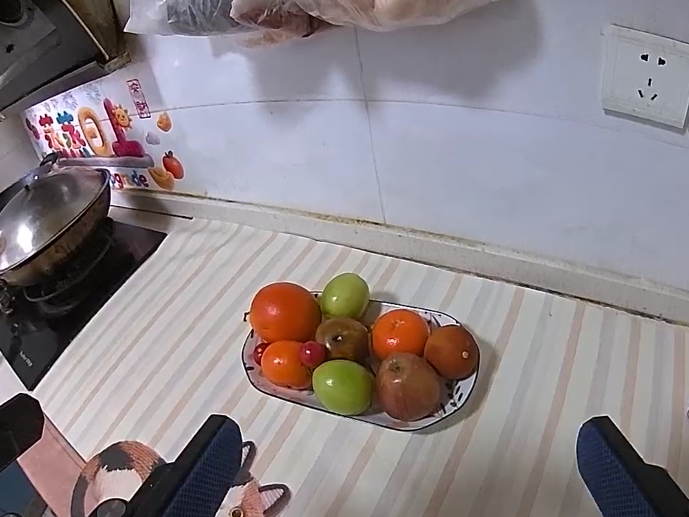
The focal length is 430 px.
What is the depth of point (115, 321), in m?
0.578
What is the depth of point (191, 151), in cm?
64.7
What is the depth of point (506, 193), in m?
0.483
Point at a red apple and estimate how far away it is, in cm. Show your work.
Position in the image: (408, 385)
Endpoints: (382, 361), (430, 414)
Size in pixels = √((430 − 382)² + (414 − 361)²) = 72 px
Physical size ≈ 7.0 cm
Distance = focal length × physical size ÷ size in pixels = 430 × 7.0 ÷ 72 = 41.8 cm
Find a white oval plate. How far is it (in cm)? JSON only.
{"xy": [453, 402], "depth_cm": 42.3}
